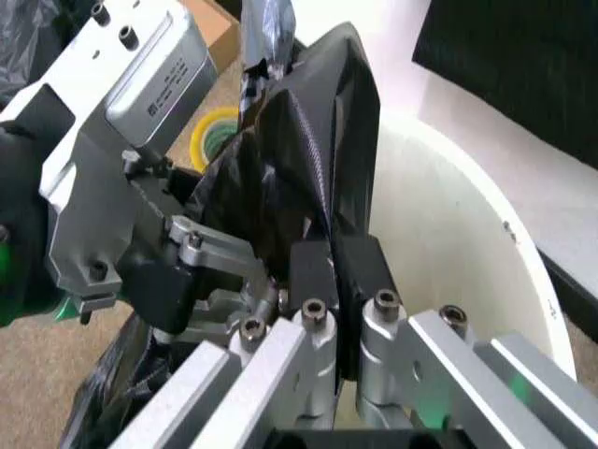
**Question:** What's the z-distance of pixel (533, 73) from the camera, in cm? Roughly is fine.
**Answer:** 29

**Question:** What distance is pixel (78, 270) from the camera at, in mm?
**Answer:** 117

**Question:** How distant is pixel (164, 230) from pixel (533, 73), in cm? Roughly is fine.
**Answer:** 34

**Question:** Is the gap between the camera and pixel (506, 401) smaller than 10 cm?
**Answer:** yes

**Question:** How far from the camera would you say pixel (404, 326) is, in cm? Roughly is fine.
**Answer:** 8

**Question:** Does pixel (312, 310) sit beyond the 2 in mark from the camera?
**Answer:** yes

